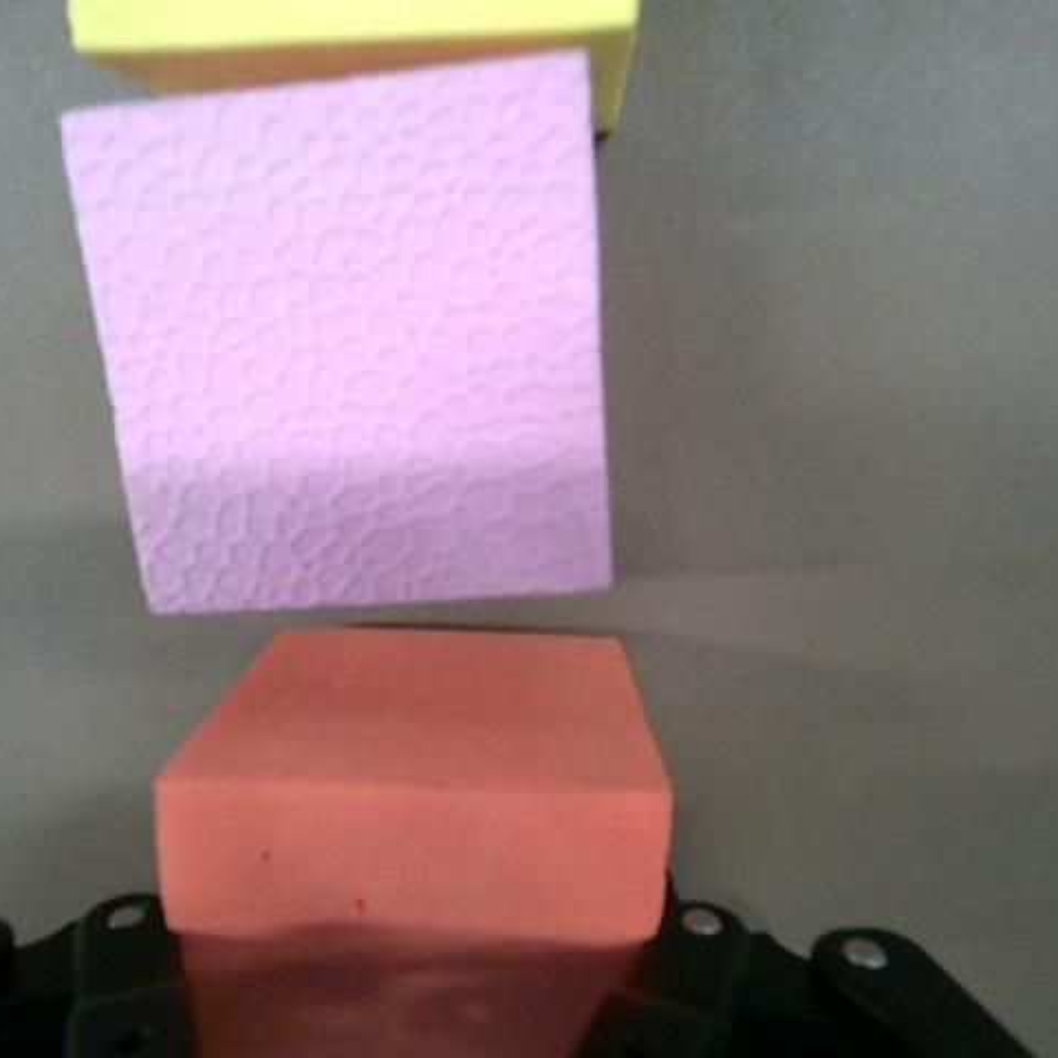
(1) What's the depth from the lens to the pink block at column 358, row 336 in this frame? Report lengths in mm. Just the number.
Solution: 99
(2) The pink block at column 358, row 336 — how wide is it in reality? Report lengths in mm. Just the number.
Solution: 58
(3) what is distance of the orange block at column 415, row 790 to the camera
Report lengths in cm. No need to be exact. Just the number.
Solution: 10
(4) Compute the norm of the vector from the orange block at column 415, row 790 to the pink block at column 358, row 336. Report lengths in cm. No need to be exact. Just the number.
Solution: 5
